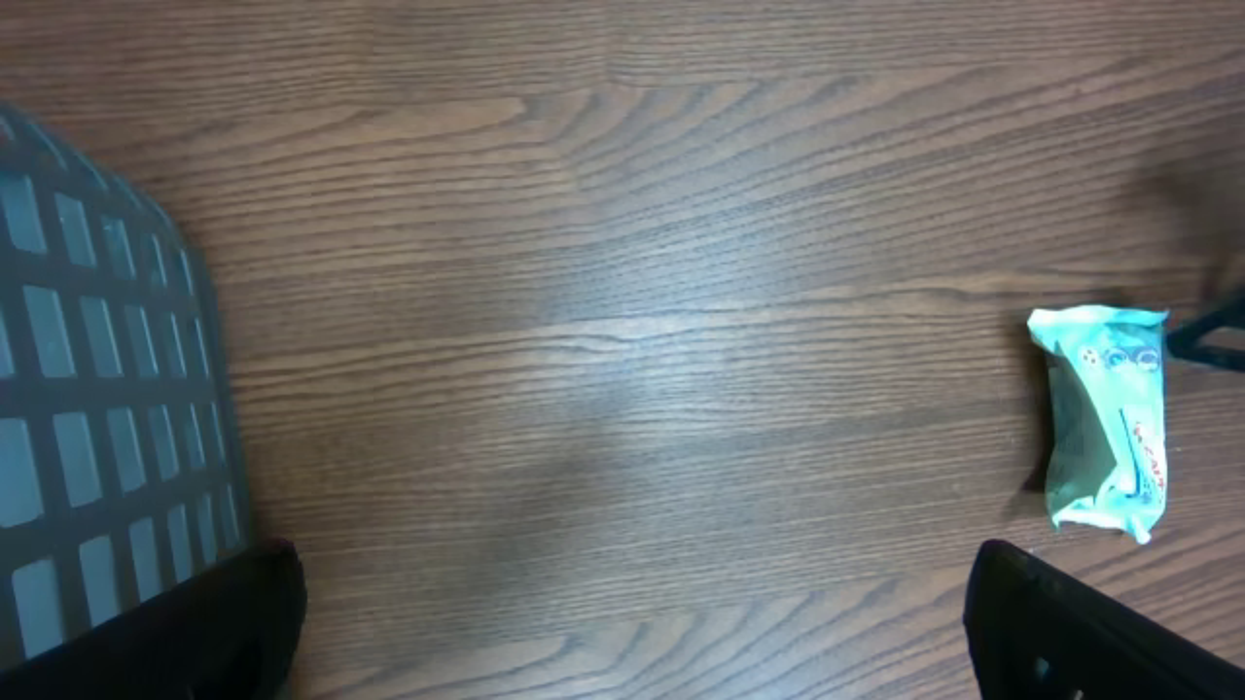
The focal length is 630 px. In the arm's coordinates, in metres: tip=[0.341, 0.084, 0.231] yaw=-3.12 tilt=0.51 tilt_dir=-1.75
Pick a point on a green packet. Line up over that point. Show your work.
Green packet: pixel (1100, 341)
Spot straight below the gripper: (572, 437)
Gap right in the image ~ 0.290 m
Gap up in the image ~ 0.053 m
Image right, in the arm's axes = (cos(yaw), sin(yaw)) = (cos(-3.12), sin(-3.12)) = (-1.000, -0.022)
Image up, in the arm's axes = (-sin(yaw), cos(yaw)) = (0.022, -1.000)
Move = gap right * image right + gap up * image up = 0.290 * (-1.000, -0.022) + 0.053 * (0.022, -1.000) = (-0.289, -0.059) m
Target = tip + move = (0.341, 0.084) + (-0.289, -0.059) = (0.052, 0.025) m
Length of the move = sqrt((-0.289)**2 + (-0.059)**2) = 0.295 m
Lined up already (within 0.02 m)? 0.295 >= 0.02, so no
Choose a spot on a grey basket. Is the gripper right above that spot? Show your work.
Grey basket: pixel (123, 477)
Spot straight below the gripper: (572, 437)
Gap right in the image ~ -0.145 m
Gap up in the image ~ -0.002 m
Image right, in the arm's axes = (cos(yaw), sin(yaw)) = (cos(-3.12), sin(-3.12)) = (-1.000, -0.022)
Image up, in the arm's axes = (-sin(yaw), cos(yaw)) = (0.022, -1.000)
Move = gap right * image right + gap up * image up = -0.145 * (-1.000, -0.022) + (-0.002) * (0.022, -1.000) = (0.145, 0.005) m
Target = tip + move = (0.341, 0.084) + (0.145, 0.005) = (0.486, 0.089) m
Length of the move = sqrt(0.145**2 + 0.005**2) = 0.145 m
Lined up (within 0.02 m)? 0.145 >= 0.02, so no
